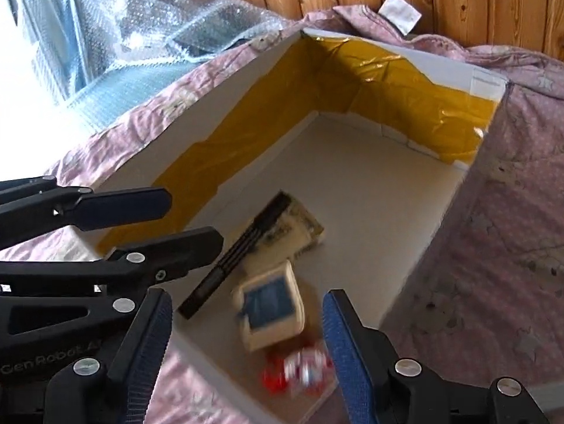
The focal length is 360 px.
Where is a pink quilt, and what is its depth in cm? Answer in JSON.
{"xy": [551, 195], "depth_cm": 27.5}
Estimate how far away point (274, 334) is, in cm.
22.7
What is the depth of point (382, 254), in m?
0.294
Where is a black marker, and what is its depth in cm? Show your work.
Position in the image: (265, 219)
Opposite edges: (181, 315), (287, 195)
Size in pixels = √((287 − 181)² + (315 − 195)²) = 160 px
Actual size ≈ 14.1 cm
Depth = focal length × actual size ÷ size in pixels = 360 × 14.1 ÷ 160 = 31.7 cm
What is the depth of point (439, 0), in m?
0.423
